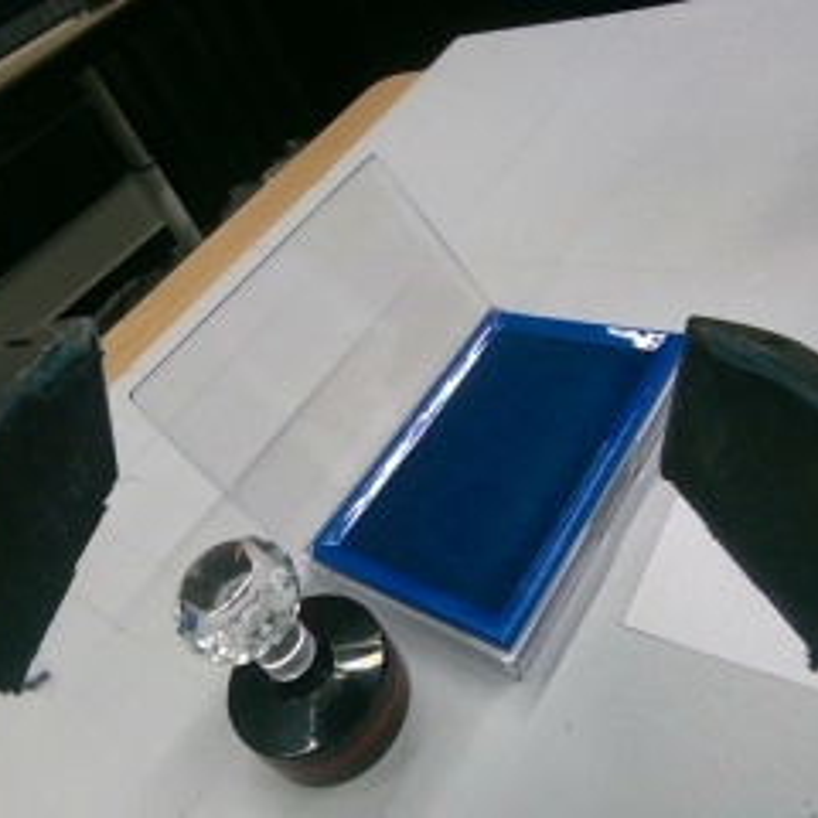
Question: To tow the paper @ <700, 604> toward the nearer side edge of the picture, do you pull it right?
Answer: yes

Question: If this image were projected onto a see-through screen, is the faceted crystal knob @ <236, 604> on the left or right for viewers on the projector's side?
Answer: left

